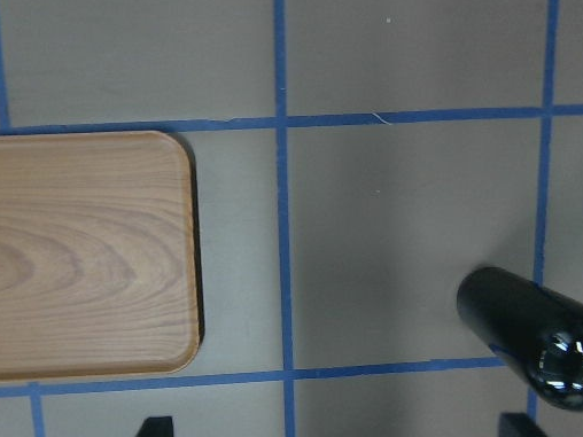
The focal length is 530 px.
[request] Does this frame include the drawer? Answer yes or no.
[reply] No.
[request] distance camera the spot at pixel column 161, row 366
[reply] About 50.3 centimetres.
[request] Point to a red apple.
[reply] Red apple not found.
[request] Does this frame include the tray? Answer yes or no.
[reply] Yes.
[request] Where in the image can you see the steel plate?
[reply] No steel plate in this image.
